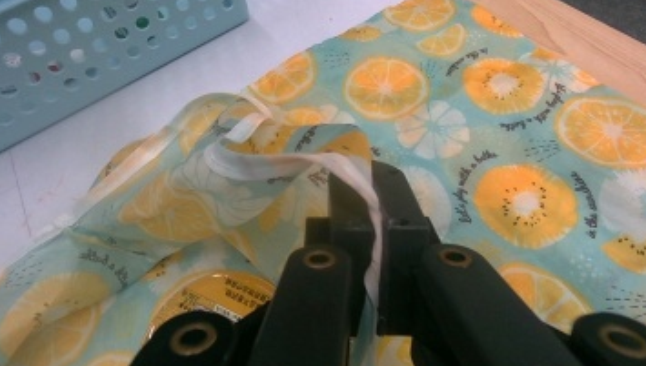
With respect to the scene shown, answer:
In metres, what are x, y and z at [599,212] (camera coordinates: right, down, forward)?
(0.132, 0.014, 0.187)

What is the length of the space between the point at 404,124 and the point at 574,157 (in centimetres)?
9.0

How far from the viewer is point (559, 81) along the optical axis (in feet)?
0.744

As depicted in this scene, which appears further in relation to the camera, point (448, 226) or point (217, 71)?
point (217, 71)

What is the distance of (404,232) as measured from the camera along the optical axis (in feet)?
0.263

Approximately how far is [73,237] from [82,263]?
0.042 feet

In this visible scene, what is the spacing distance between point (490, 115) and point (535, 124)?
0.024 meters

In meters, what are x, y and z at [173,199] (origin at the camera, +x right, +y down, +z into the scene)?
(-0.063, 0.007, 0.167)

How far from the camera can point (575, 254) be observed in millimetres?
181

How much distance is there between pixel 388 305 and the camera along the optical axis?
8.3cm

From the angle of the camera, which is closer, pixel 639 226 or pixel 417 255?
pixel 417 255

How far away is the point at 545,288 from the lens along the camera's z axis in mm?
175

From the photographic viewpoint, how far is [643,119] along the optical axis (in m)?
0.204

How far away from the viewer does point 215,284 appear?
0.175 m

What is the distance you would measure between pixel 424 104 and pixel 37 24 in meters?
0.227

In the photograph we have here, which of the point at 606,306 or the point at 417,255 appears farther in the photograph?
the point at 606,306

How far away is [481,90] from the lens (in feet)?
0.769

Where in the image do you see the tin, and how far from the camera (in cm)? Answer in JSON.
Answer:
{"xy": [217, 303], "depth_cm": 17.1}
